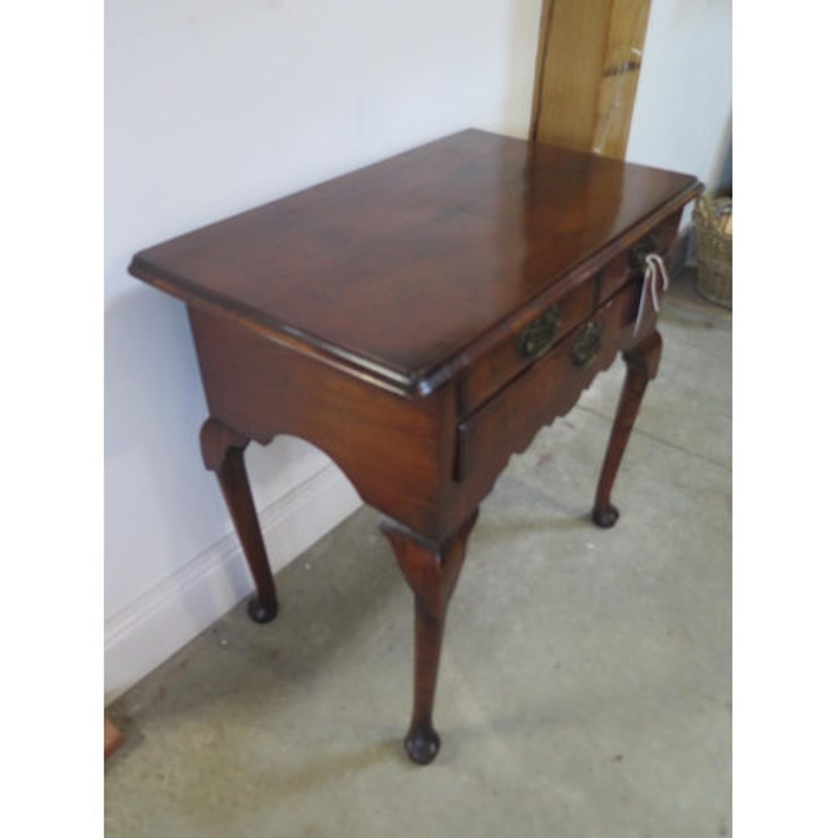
The photo places the wicker basket at a depth of 3.0 meters.
The difference in camera distance, the point at x=498, y=51 minus the point at x=361, y=471, is 0.5 meters.
Straight-line distance, the wicker basket located at x=714, y=248 to the dark metal object located at x=540, y=332: 1.8 meters.
The range from the camera to the dark metal object located at x=540, y=332 is 1.4 meters.
The distance from the camera to the point at x=284, y=456 is 1.9 meters.
The camera sees the point at x=175, y=379 at a depth of 1.6 meters.
